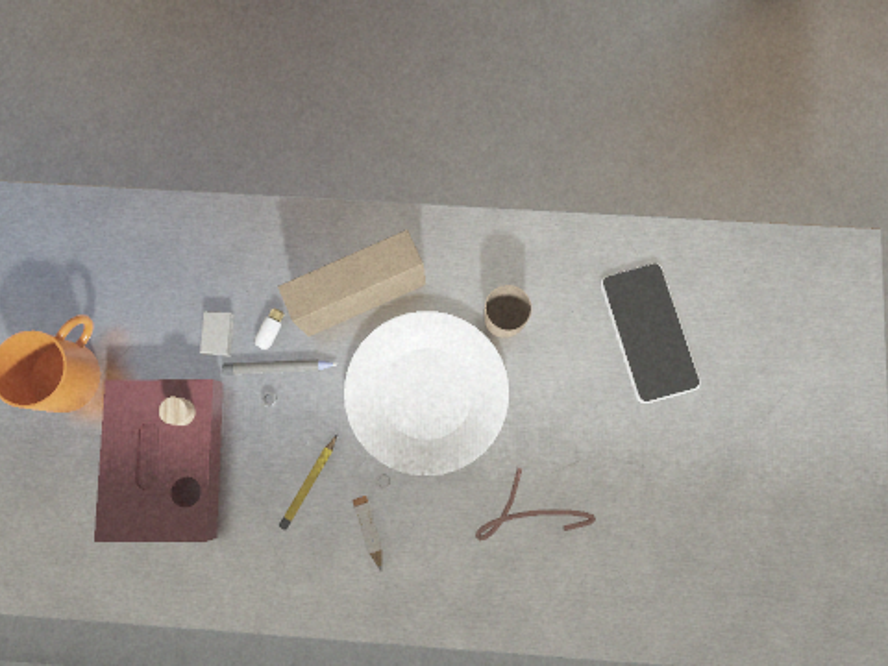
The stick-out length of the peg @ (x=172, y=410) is 1.2 inches.
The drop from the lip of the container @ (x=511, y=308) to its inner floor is 2.3 inches.
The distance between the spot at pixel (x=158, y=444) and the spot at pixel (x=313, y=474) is 7.1 inches.
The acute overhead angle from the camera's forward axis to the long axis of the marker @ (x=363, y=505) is 17°.
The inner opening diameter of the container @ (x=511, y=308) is 2.0 inches.
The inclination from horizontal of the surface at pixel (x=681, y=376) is 0°.
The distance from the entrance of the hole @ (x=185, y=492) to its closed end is 1.2 inches.
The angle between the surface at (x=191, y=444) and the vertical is 90°.
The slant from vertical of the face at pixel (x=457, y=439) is 68°.
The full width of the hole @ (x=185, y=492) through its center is 1.3 inches.
